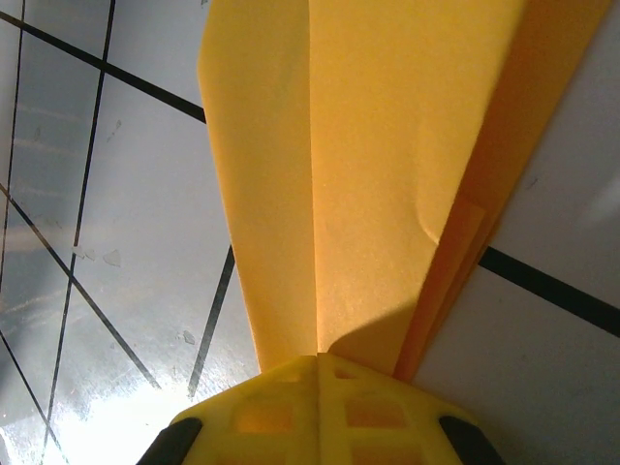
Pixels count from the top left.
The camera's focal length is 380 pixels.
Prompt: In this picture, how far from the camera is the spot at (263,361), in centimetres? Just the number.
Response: 10.7

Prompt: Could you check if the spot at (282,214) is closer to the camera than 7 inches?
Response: Yes

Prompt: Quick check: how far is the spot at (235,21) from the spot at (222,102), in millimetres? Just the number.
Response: 21

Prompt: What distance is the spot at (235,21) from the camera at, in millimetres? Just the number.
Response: 102

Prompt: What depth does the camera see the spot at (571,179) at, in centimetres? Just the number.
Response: 6.2

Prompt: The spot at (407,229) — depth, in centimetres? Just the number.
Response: 7.8

